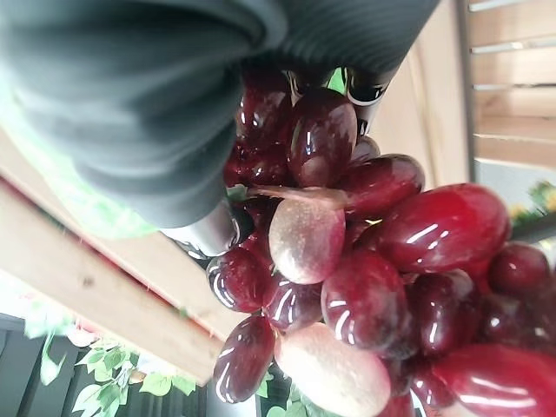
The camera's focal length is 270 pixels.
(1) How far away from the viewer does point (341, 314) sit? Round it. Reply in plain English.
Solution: Relative to the camera, point (341, 314) sits at a depth of 8 cm.
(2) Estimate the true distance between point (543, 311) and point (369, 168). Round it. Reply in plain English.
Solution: The Euclidean distance from point (543, 311) to point (369, 168) measures 6 cm.
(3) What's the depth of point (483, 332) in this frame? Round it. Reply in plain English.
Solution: Seen from the camera, point (483, 332) lies at a depth of 8 cm.
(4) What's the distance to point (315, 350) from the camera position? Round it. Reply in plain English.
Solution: From the lens, point (315, 350) is about 9 cm away.
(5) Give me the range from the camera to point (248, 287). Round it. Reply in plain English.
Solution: Point (248, 287) sits 10 cm from the camera.
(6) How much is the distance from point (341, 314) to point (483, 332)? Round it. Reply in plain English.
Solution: distance from point (341, 314) to point (483, 332) is roughly 4 cm
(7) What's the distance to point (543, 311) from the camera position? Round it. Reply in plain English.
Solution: The range from the camera to point (543, 311) is 8 cm.
